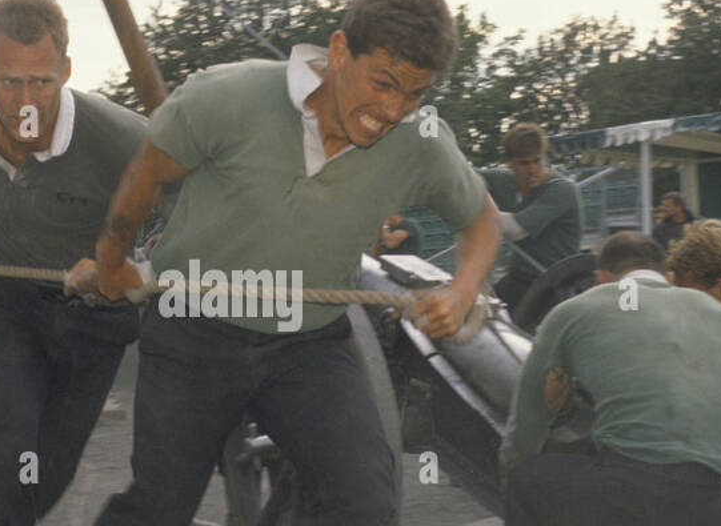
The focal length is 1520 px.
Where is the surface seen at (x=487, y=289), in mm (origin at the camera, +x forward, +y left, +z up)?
(5133, -420, -91)

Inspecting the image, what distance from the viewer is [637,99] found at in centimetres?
3572

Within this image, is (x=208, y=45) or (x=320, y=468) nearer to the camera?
(x=320, y=468)

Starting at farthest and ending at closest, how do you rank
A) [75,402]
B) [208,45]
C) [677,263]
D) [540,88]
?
[540,88], [208,45], [677,263], [75,402]

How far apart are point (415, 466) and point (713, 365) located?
15.2 ft

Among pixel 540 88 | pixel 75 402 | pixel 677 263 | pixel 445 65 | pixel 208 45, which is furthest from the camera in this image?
pixel 540 88

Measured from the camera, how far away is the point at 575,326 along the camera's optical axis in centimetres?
453

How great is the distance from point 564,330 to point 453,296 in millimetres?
1070

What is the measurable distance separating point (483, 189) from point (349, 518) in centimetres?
94

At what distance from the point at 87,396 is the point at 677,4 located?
3304cm

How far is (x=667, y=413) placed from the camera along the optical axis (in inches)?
171

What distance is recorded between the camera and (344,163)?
356cm

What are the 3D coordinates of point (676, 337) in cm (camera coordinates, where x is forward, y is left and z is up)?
(447, -91, -22)

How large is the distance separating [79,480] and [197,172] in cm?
498

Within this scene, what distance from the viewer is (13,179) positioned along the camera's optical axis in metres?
4.15

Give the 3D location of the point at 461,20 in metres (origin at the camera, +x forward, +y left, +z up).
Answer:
(26.19, -1.68, 4.07)

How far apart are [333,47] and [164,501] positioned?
1142 mm

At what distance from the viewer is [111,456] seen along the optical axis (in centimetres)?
931

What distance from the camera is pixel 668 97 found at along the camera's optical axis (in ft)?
115

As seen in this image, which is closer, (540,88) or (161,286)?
(161,286)

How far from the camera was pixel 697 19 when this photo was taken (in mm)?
35144

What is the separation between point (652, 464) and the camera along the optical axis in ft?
14.0
